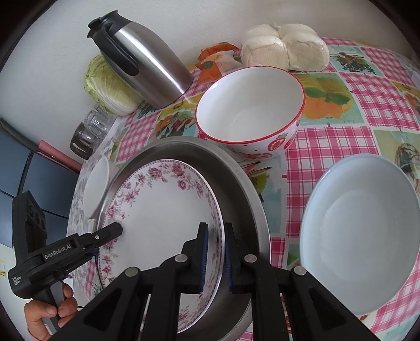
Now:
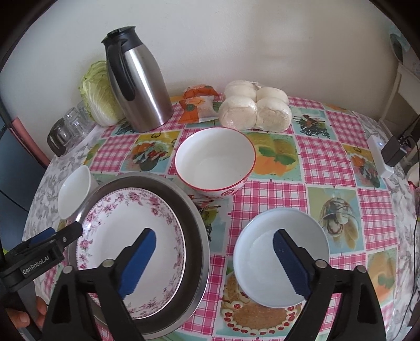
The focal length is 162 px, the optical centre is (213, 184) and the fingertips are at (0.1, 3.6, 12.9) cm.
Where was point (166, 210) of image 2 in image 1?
[193, 176]
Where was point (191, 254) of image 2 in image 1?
[240, 237]
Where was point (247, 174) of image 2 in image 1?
[298, 112]
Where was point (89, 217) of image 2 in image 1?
[110, 211]
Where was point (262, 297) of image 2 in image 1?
[347, 299]
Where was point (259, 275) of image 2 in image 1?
[338, 266]
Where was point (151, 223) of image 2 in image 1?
[181, 201]
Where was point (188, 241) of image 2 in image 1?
[232, 217]
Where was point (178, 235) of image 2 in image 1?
[213, 208]
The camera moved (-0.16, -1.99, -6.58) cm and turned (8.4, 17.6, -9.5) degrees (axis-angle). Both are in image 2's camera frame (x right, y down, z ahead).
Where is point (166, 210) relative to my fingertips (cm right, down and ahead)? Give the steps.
Same point in image 1: (193, 176)
Lens distortion: small
With the camera's turn undone = (193, 176) rotated by (-8.4, -17.6, 9.5) degrees = (139, 192)
Shift in x = 139 - 166 = -27 px
Pixels from centre = 139 - 213 = -74 px
Depth = (focal length * move right - pixels from centre * move ahead) / shift = (162 * (-0.16) - (-74) * (-6.58)) / (-27) = (-25.92 - 486.92) / (-27) = -512.84 / (-27) = 19.0 cm
Right of the camera = (x - centre x) * depth / focal length = (166 - 213) * 19.0 / 162 = -5.5 cm
Down from the camera = (y - centre y) * depth / focal length = (210 - 184) * 19.0 / 162 = 3.0 cm
Offset = (right, down, depth) - fingertips = (-5.5, 3.0, 19.0) - (0.1, 3.6, 12.9) = (-5.6, -0.6, 6.1) cm
Would the fingertips close on that exact spot? no
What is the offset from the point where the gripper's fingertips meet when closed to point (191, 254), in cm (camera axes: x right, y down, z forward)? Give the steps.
Same point in image 1: (240, 237)
Lens distortion: too large to triangulate
Depth ≈ 16.4 cm
Right of the camera ≈ -2.4 cm
Down from the camera ≈ 7.6 cm
Offset = (right, down, depth) - fingertips = (-2.4, 7.6, 16.4) - (0.1, 3.6, 12.9) = (-2.5, 4.0, 3.5) cm
Would the fingertips close on that exact spot? no
